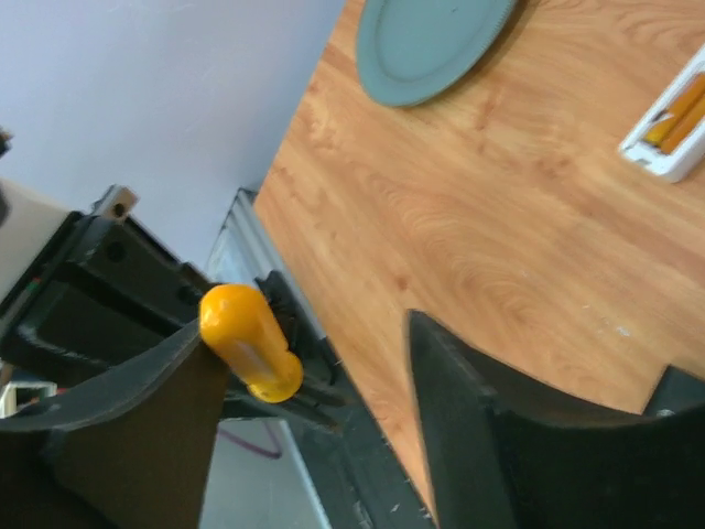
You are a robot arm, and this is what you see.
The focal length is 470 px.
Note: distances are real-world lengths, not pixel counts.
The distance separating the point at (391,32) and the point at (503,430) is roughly 528 millimeters.
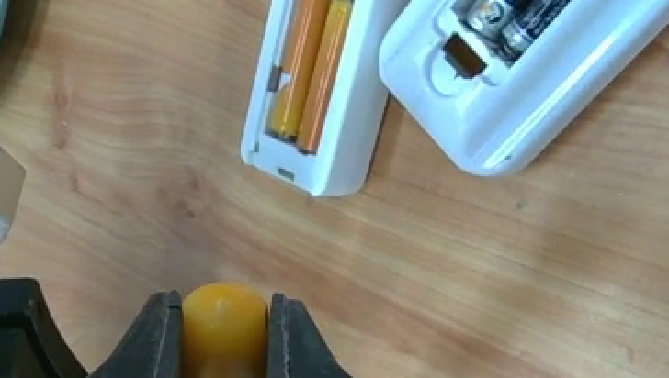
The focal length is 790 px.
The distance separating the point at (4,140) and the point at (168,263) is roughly 131 millimeters.
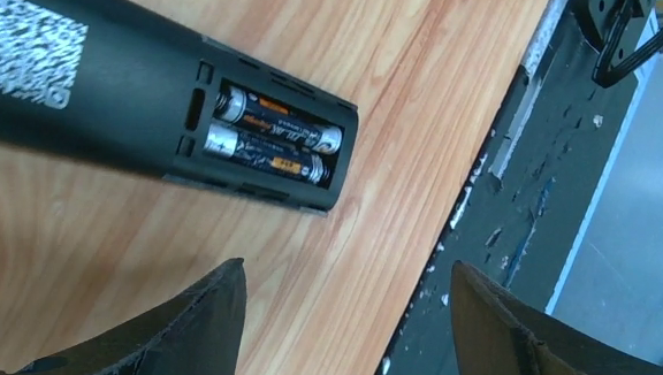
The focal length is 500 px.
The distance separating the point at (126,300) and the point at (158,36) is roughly 73 millimeters.
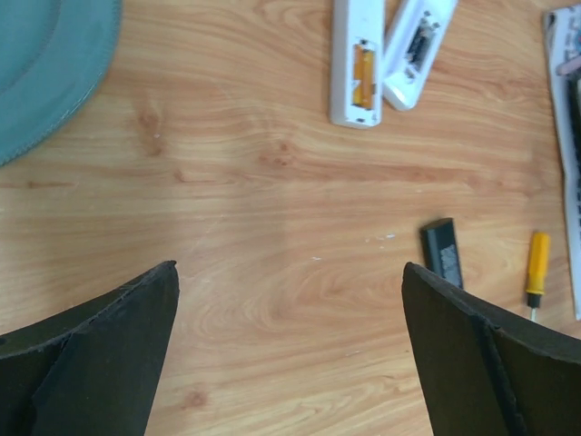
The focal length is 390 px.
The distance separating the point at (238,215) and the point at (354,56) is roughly 144 millimeters.
